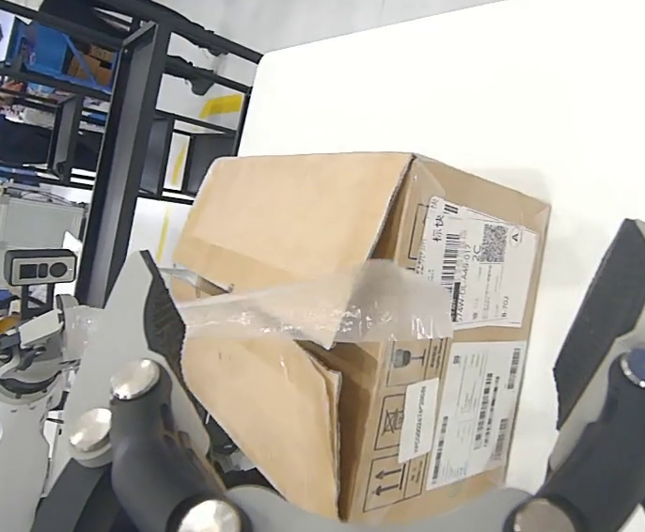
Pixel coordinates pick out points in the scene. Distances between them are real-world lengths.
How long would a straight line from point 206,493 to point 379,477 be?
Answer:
9.2 in
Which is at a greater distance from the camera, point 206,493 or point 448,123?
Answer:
Point 448,123
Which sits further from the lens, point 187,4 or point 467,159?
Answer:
Point 187,4
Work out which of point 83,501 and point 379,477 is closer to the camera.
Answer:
Point 83,501
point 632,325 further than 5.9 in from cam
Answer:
No
